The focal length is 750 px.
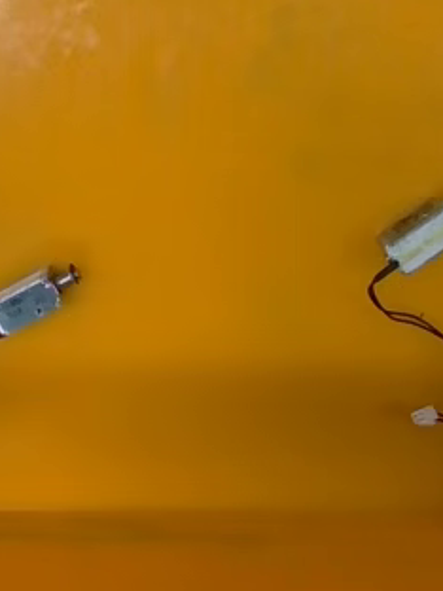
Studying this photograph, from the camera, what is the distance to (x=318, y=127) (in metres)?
0.208

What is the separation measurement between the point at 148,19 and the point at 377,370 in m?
0.123

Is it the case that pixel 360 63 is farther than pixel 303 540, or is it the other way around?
pixel 303 540

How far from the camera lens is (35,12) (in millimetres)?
191

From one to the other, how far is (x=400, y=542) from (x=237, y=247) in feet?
0.364

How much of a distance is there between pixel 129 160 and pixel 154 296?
0.041 m

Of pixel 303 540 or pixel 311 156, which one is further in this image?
pixel 303 540

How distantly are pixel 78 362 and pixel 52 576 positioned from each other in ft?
0.211

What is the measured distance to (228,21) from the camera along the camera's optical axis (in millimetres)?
197

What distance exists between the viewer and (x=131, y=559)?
228mm

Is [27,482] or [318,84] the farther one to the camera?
[27,482]

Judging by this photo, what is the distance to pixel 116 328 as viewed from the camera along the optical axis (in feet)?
0.727

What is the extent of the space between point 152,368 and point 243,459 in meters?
0.043

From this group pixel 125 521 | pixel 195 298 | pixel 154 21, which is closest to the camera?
pixel 154 21

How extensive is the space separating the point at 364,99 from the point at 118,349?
100mm

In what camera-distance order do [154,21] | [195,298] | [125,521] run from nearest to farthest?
1. [154,21]
2. [195,298]
3. [125,521]

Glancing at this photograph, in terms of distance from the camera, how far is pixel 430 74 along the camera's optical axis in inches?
8.10

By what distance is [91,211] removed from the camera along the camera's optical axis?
0.209 metres

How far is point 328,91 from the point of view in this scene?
0.205 metres

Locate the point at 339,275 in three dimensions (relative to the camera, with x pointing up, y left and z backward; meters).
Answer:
(0.006, -0.035, -0.222)

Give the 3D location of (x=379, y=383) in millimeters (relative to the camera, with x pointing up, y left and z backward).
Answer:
(-27, -49, -235)

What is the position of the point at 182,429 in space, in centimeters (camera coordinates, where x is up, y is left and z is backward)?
(-4.2, 1.2, -23.4)

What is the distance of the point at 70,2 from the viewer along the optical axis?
192mm
